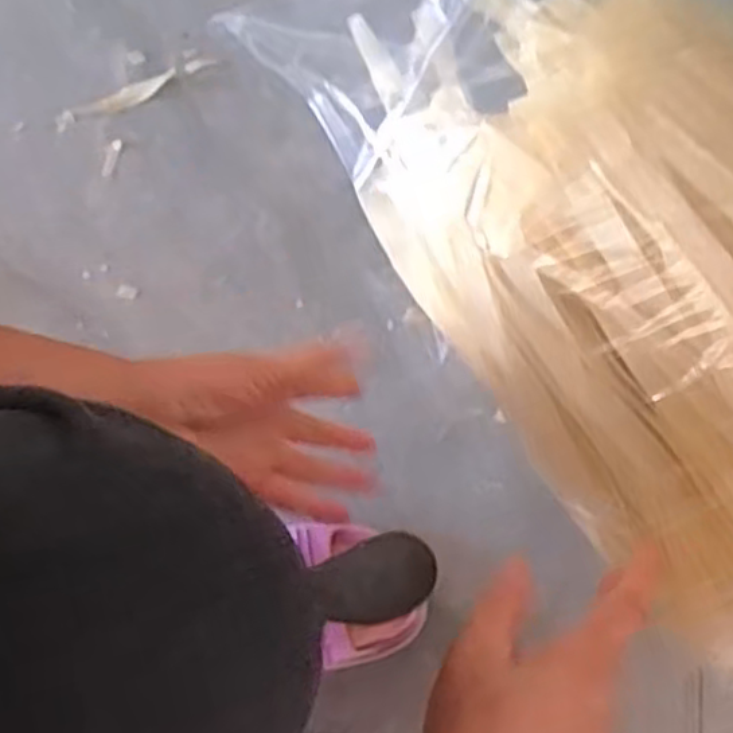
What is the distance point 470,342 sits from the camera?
1.716 feet

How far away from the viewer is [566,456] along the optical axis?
0.491m

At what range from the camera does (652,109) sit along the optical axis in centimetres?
44.0

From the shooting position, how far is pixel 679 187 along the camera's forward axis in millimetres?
421

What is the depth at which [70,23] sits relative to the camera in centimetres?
79.7

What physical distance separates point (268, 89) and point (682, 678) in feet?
1.760

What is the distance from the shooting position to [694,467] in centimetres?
41.6

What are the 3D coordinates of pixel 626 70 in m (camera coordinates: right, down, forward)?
(0.133, -0.151, 0.451)

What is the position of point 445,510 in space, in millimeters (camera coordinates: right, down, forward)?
(58, 104, 641)

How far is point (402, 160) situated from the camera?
507mm

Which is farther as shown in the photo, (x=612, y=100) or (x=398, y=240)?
(x=398, y=240)

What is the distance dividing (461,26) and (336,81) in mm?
96

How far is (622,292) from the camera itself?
0.429 m

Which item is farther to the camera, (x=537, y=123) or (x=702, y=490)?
(x=537, y=123)

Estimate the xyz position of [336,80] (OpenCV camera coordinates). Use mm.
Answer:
(-15, -170, 552)

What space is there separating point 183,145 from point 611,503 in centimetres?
45.1

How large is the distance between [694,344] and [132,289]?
450mm

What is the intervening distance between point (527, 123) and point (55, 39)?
48.3cm

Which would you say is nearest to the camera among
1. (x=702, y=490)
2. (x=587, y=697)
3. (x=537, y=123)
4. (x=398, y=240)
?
(x=587, y=697)

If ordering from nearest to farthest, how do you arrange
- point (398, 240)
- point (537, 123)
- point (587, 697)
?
point (587, 697) < point (537, 123) < point (398, 240)

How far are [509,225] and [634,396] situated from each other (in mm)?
108

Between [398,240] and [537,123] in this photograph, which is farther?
[398,240]

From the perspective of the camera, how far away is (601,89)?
45.0cm
